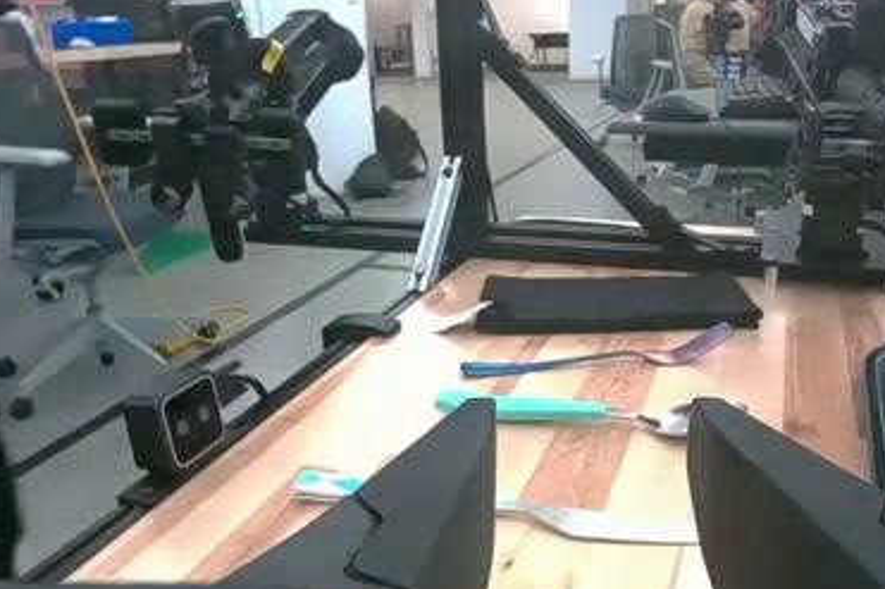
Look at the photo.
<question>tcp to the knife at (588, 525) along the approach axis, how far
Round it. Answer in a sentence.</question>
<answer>In the pointing direction, the distance still to close between the jaws and the knife at (588, 525) is 23 centimeters.</answer>
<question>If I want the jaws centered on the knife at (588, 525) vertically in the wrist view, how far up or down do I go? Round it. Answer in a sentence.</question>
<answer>The up/down offset of the knife at (588, 525) from the tool axis, in the end effector's frame, is 19 centimeters down.</answer>
